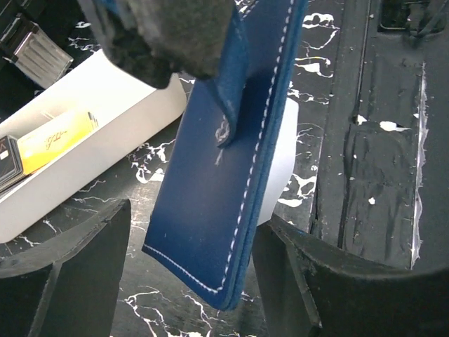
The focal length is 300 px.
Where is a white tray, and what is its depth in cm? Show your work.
Pixel: (134, 109)
Endpoints: (21, 109), (79, 189)
Size in the image = √((79 − 21)² + (189 − 109)²) = 99 px
Actual size ≈ 12.2 cm
Depth = focal length × actual size / size in the image = 300 × 12.2 / 99 = 37.0 cm
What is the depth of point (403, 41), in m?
0.368
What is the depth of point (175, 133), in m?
0.400
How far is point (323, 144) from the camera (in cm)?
35.2
